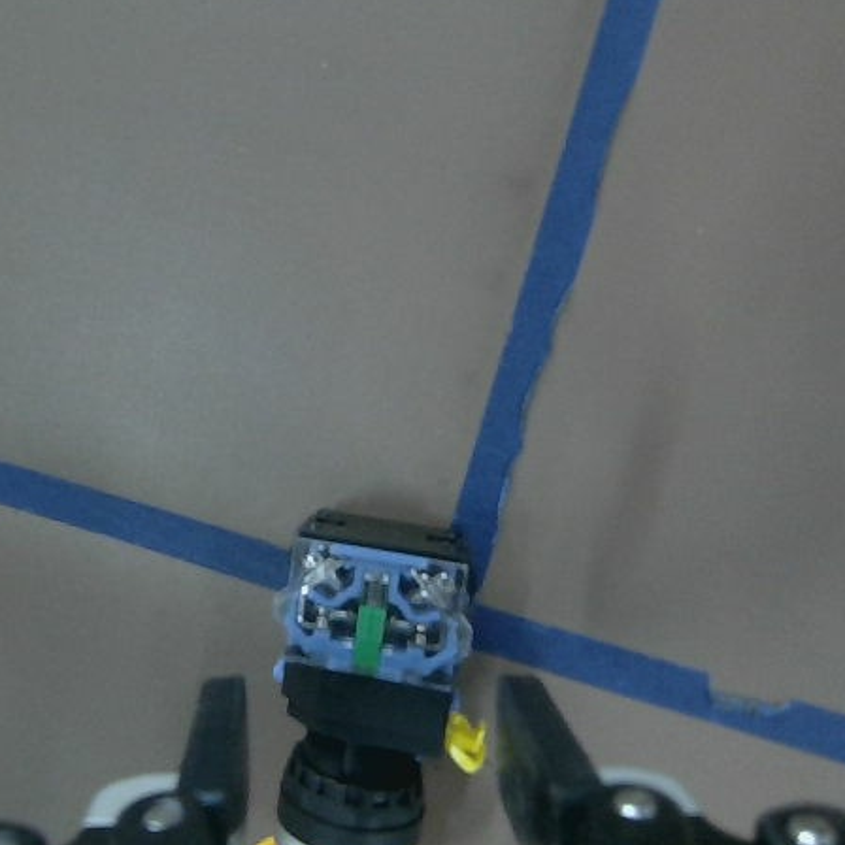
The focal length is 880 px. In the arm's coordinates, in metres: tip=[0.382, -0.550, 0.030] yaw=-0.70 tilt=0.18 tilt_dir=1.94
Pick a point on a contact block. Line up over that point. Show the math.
Contact block: pixel (374, 621)
Going straight down, the gripper lands at: (371, 726)
Gap right in the picture: about 0.002 m
Gap up in the picture: about 0.021 m
Picture right, in the arm's axes = (cos(yaw), sin(yaw)) = (cos(-0.70), sin(-0.70)) = (0.765, -0.644)
Picture up, in the arm's axes = (-sin(yaw), cos(yaw)) = (0.644, 0.765)
Move = gap right * picture right + gap up * picture up = 0.002 * (0.765, -0.644) + 0.021 * (0.644, 0.765) = (0.015, 0.015) m
Target = tip + move = (0.382, -0.550) + (0.015, 0.015) = (0.397, -0.535) m
Distance to move = sqrt(0.015^2 + 0.015^2) = 0.021 m
Lined up to begin with (within 0.02 m)? 0.021 >= 0.02, so no
